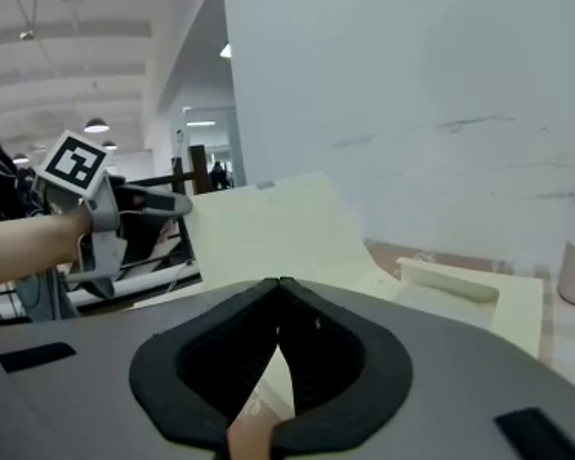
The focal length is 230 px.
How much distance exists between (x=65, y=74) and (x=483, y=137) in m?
5.895

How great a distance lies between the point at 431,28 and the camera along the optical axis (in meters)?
0.329

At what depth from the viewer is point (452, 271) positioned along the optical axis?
34.2 cm

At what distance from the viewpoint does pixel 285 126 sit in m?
0.818

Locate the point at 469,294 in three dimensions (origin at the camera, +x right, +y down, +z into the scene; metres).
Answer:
(0.280, 0.115, 0.323)

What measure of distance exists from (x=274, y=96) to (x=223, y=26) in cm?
123.2

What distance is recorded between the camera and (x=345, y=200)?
2.295ft

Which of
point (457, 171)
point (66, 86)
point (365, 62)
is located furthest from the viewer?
point (66, 86)

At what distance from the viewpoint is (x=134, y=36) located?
2446 mm

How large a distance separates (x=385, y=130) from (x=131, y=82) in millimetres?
5586

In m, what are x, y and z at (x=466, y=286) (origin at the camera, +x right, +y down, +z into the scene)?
(0.275, 0.102, 0.324)

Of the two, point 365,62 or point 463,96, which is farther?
point 365,62

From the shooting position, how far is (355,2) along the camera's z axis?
415mm

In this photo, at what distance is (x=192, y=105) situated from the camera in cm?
380.1

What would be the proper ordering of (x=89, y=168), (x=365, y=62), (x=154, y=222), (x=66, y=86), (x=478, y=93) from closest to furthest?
(x=89, y=168)
(x=154, y=222)
(x=478, y=93)
(x=365, y=62)
(x=66, y=86)

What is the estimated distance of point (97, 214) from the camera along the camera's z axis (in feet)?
0.660

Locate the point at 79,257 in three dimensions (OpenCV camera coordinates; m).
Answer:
(-0.225, 0.044, 0.208)

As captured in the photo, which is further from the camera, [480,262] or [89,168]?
[480,262]

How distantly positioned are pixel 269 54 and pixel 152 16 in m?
3.576

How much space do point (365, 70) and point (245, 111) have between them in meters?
0.695

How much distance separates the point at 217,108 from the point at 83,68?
2.968 metres

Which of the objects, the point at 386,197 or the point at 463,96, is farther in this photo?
the point at 386,197

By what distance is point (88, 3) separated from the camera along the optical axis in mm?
1512
